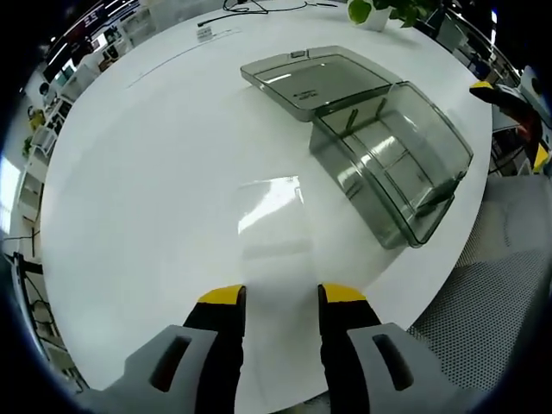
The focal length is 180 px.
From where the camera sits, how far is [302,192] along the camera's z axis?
146mm

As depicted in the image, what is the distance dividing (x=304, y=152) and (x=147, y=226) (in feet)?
0.535

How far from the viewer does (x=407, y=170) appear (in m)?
0.152

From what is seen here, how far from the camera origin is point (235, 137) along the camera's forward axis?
0.536 ft

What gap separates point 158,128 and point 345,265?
0.251 metres

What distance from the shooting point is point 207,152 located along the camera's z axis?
0.159 meters

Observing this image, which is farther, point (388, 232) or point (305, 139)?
point (305, 139)

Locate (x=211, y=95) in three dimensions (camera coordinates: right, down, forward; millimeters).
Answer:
(-86, -139, 186)

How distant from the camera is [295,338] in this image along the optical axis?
0.112m

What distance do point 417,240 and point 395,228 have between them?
0.018 m

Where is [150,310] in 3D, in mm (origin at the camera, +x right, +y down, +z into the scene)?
(-119, 95, 114)

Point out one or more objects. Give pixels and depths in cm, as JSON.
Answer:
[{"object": "box", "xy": [387, 168], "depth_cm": 15.2}]

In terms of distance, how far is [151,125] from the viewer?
17.6 centimetres

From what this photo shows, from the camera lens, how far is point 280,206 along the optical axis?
14.3 cm

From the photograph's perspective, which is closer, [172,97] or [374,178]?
[374,178]

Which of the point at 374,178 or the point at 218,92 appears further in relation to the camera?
the point at 218,92

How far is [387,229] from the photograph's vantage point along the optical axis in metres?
0.111

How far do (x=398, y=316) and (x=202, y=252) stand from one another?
0.177 m
